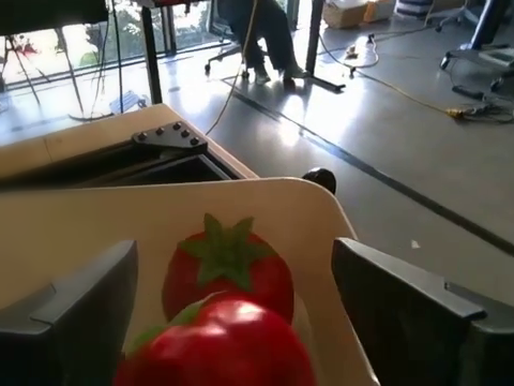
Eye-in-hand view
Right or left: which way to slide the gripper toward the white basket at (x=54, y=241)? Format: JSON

{"value": "left"}

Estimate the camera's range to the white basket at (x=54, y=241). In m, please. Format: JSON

{"value_m": 0.196}

